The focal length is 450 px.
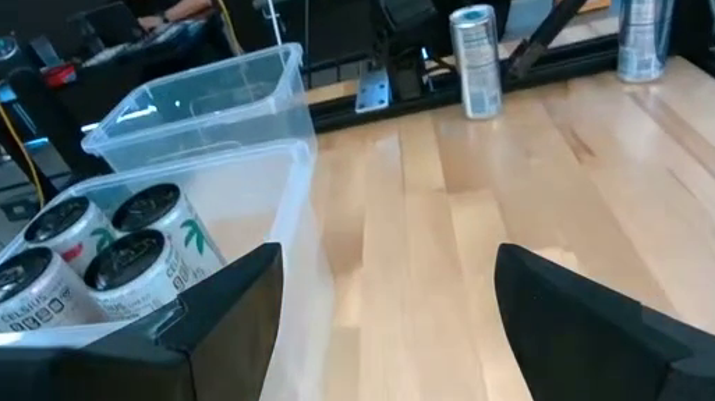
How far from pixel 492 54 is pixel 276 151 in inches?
13.11

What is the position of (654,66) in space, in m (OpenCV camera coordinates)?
(0.361, -0.165, 0.561)

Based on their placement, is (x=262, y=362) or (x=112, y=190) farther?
(x=112, y=190)

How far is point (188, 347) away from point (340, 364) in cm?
32.8

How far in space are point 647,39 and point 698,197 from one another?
23.2cm

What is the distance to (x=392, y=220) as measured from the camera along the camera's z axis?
489 mm

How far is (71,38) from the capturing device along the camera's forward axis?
89.25 inches

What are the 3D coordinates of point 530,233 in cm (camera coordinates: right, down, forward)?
(16.0, 3.0, 42.7)

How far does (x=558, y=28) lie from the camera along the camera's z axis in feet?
1.91

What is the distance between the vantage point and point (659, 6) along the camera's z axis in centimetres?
52.1

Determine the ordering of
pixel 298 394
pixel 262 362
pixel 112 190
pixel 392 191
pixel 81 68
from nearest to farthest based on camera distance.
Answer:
pixel 262 362, pixel 298 394, pixel 112 190, pixel 392 191, pixel 81 68

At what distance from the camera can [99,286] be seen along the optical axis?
0.25 meters

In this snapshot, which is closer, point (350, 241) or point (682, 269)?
point (682, 269)

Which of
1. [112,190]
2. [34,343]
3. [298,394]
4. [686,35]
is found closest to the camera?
[34,343]

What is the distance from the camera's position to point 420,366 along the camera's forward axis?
1.147ft

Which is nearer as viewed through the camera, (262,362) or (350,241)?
(262,362)

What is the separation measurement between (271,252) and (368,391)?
0.28m

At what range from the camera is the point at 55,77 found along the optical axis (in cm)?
191.4

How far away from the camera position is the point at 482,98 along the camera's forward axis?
0.58 metres

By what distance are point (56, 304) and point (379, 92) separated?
1.715ft

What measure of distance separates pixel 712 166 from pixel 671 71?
206 mm

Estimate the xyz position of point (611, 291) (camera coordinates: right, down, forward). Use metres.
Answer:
(0.044, 0.016, 0.081)

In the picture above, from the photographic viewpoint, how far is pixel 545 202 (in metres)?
0.45
